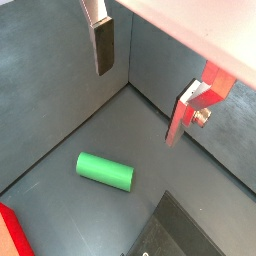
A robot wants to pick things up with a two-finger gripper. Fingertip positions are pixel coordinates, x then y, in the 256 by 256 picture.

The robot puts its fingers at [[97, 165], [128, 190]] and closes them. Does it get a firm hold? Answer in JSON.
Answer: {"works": false, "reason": "too_narrow"}

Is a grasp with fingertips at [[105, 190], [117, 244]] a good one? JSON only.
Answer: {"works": false, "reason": "finger_hits_object"}

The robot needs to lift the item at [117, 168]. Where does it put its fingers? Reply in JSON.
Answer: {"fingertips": [[100, 202], [110, 151]]}

